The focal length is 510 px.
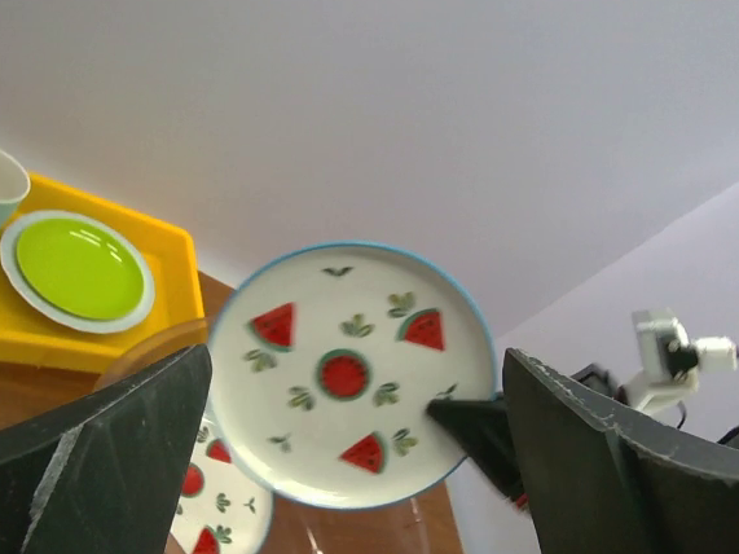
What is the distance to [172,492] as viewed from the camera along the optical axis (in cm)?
12.2

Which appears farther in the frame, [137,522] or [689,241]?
[689,241]

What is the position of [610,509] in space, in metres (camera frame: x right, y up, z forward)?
(0.038, -0.037, 0.079)

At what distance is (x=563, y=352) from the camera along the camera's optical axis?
1042 millimetres

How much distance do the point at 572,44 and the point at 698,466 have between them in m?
0.788

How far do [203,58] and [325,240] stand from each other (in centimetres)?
34.8

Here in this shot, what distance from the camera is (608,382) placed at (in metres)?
0.368

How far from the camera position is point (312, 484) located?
36.8 cm

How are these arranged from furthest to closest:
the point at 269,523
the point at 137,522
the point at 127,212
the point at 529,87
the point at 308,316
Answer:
the point at 529,87
the point at 127,212
the point at 269,523
the point at 308,316
the point at 137,522

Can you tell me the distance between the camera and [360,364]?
1.164 ft

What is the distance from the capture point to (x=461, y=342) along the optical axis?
0.344m

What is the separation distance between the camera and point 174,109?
2.254ft

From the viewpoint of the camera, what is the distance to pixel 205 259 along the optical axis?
2.818 feet

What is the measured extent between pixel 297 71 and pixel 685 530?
0.706m

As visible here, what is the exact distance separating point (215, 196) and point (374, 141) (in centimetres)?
26.1

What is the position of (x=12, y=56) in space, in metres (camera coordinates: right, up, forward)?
(-0.432, 0.267, 0.613)

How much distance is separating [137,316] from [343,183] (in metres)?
0.364

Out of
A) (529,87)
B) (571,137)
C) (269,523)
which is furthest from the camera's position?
(571,137)

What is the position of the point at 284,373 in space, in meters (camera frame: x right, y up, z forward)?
(-0.060, -0.067, 0.355)

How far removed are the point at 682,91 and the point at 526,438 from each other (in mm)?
894

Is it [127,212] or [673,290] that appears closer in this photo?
[127,212]

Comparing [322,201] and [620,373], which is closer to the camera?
[322,201]

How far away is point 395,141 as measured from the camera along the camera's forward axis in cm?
77.7
